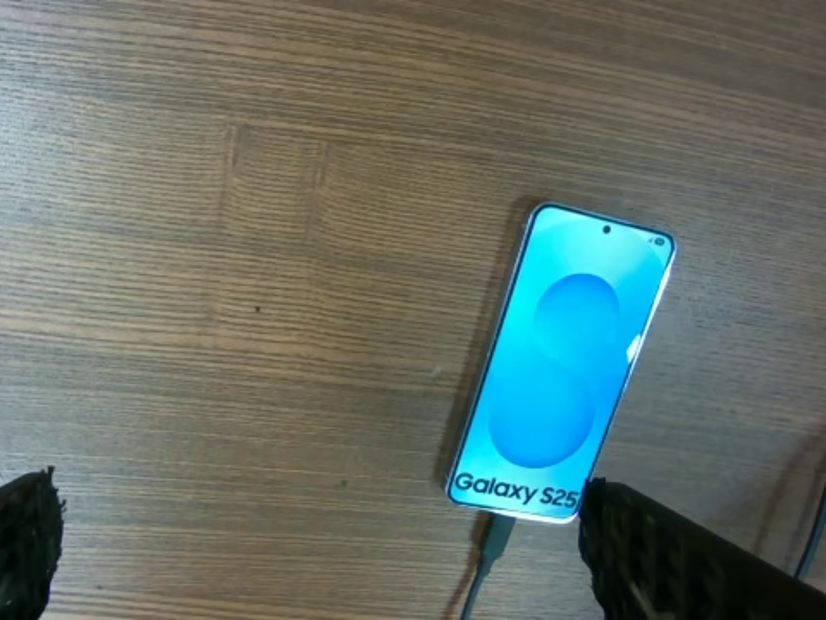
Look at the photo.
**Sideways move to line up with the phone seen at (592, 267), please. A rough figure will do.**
115 millimetres to the right

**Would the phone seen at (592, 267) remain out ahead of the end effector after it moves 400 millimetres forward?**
No

